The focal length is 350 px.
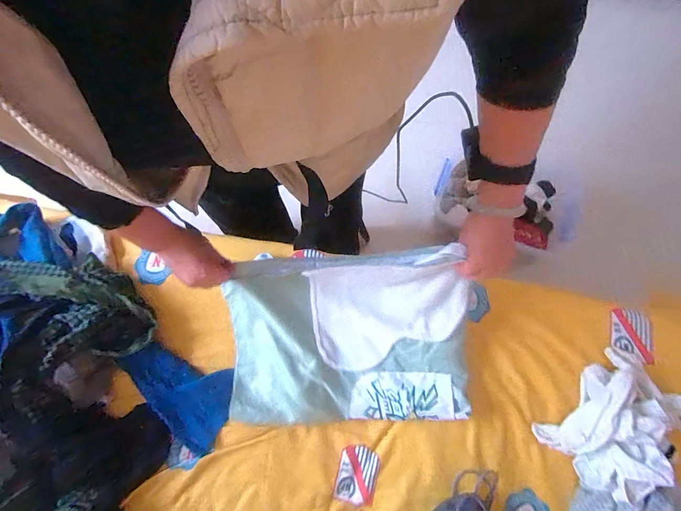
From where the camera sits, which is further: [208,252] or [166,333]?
[166,333]

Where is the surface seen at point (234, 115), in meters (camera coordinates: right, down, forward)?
(-0.058, -0.077, 0.191)

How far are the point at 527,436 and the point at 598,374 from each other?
0.155 metres

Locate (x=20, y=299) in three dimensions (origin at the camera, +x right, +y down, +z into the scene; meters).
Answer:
(-0.508, 0.070, 0.555)

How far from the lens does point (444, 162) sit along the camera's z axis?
1007 mm

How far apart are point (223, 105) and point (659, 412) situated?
0.715 metres

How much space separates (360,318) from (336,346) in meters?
0.063

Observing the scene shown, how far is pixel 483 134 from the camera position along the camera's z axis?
405 millimetres

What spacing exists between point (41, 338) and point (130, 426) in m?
0.202

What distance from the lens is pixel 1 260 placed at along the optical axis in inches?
23.04

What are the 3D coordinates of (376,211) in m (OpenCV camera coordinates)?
(0.117, -0.145, 1.141)

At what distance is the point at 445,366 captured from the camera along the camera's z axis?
1.886 feet

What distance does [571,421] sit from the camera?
0.552m

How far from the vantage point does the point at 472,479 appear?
560 millimetres

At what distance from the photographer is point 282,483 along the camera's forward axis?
585mm

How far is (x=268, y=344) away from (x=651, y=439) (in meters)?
0.594

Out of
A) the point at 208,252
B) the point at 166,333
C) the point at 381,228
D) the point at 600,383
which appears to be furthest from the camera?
the point at 381,228

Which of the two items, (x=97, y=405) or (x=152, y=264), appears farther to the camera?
(x=152, y=264)

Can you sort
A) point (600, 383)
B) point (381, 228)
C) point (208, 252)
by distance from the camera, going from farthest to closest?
1. point (381, 228)
2. point (600, 383)
3. point (208, 252)

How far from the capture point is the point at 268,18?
0.400 ft

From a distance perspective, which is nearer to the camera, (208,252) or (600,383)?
(208,252)

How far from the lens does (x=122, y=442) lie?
23.04 inches

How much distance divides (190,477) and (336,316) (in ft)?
1.196
